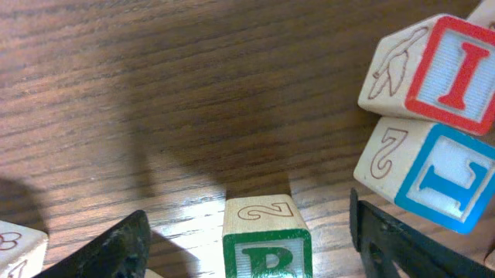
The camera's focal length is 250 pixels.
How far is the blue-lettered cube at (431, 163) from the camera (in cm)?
8.0
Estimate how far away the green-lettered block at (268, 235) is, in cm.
8.5
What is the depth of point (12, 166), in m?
0.108
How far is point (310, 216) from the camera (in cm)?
11.6
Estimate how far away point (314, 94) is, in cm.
10.9
